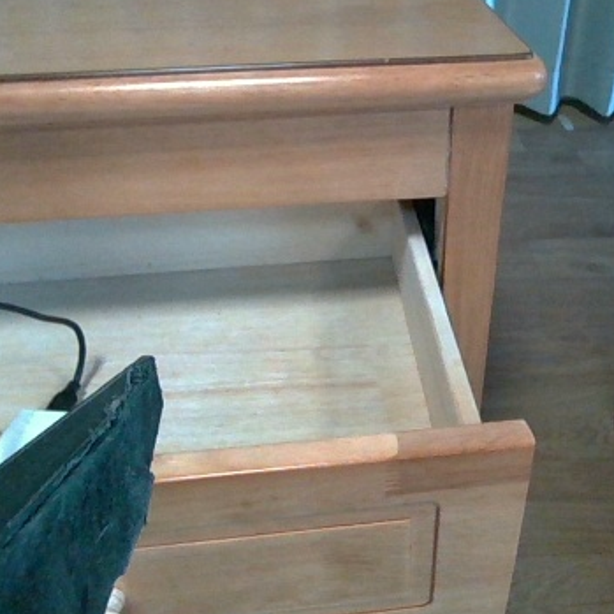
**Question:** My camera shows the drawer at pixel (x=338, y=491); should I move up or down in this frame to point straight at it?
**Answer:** Head down to aim at the drawer.

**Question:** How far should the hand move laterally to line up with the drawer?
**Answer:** It comes to 0.024 m to the left.

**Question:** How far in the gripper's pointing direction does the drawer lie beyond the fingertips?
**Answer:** 0.108 m along the approach axis.

